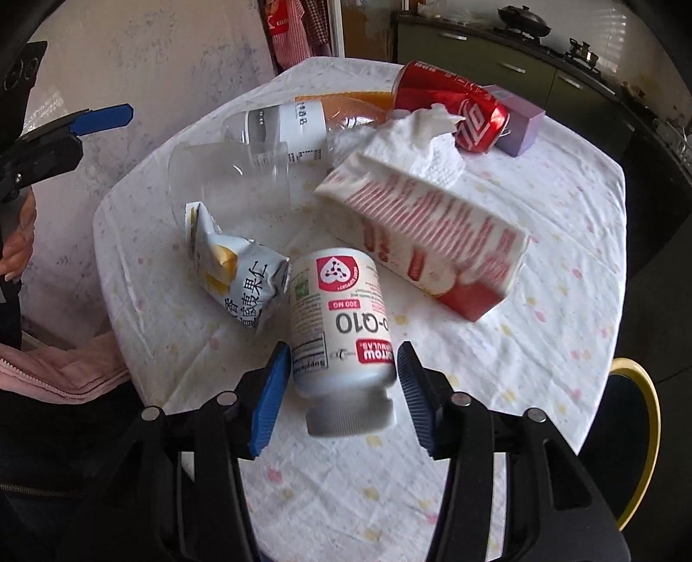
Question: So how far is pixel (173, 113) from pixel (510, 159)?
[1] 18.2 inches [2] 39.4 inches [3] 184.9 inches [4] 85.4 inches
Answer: [2]

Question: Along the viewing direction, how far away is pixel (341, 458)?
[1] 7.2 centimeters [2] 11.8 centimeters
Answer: [2]

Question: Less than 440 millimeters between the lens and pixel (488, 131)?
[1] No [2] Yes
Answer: [2]

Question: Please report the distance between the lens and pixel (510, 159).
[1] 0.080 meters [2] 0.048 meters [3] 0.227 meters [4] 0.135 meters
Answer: [3]

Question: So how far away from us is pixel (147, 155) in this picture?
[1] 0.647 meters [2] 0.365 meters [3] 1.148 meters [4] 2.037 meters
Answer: [1]

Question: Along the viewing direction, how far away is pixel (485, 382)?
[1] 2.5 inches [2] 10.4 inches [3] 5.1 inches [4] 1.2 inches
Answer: [3]

